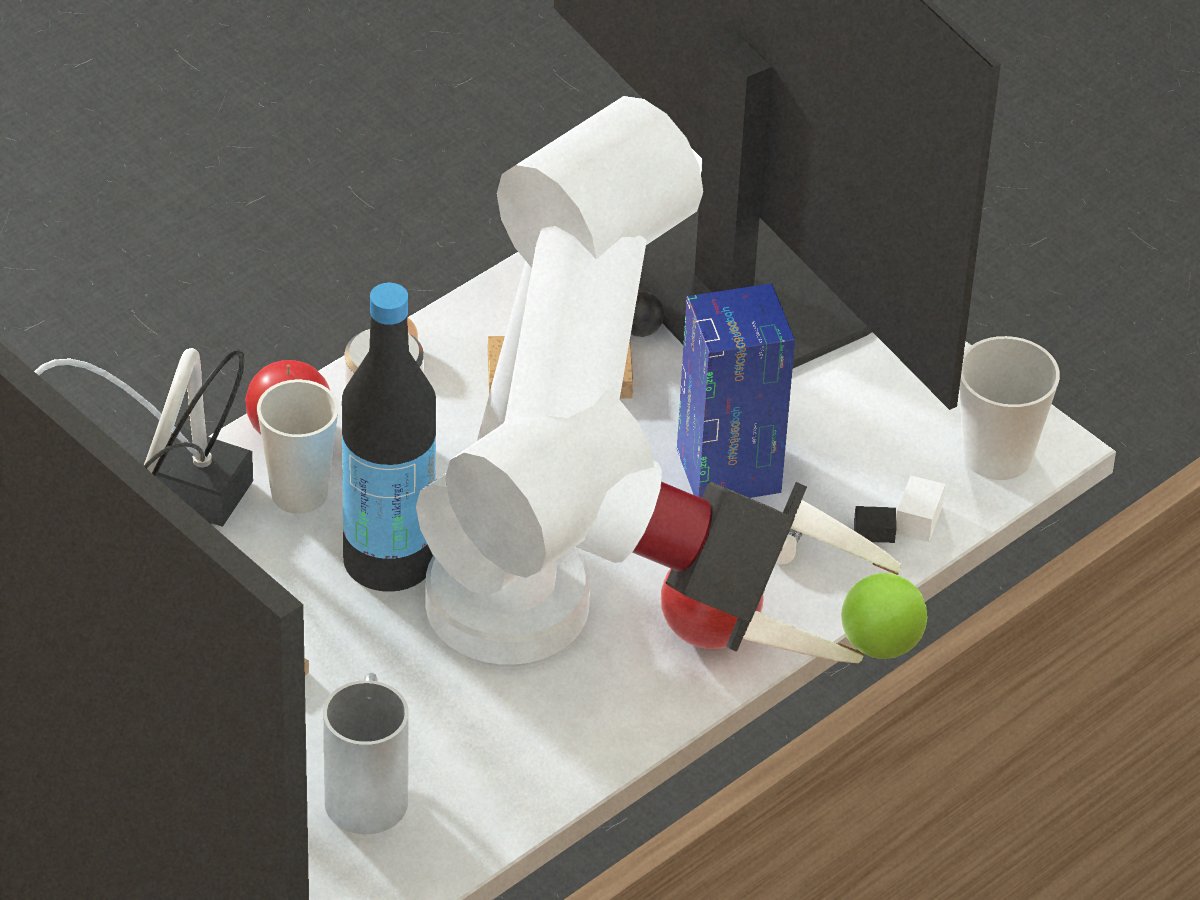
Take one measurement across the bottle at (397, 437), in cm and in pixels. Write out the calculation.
Real size: about 7.5 cm
Endpoints: (342, 437), (435, 437)
Size in pixels = 435 - 342 = 93 px
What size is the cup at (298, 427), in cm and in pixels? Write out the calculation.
Real size: about 11.3 cm
Endpoints: (298, 380), (298, 513)
Size in pixels = 513 - 380 = 133 px
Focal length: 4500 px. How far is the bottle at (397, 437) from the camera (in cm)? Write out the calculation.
Depth = focal length * real size / size in pixels = 4500 * 7.5 / 93 = 362.9 cm
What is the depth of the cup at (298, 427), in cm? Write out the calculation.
Depth = focal length * real size / size in pixels = 4500 * 11.3 / 133 = 382.3 cm
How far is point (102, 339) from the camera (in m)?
4.922
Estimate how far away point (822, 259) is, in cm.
382.8
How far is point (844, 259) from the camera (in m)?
3.795
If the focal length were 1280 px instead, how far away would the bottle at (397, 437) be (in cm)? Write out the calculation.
Depth = focal length * real size / size in pixels = 1280 * 7.5 / 93 = 103.2 cm
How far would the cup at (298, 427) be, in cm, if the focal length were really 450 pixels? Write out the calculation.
Depth = focal length * real size / size in pixels = 450 * 11.3 / 133 = 38.2 cm
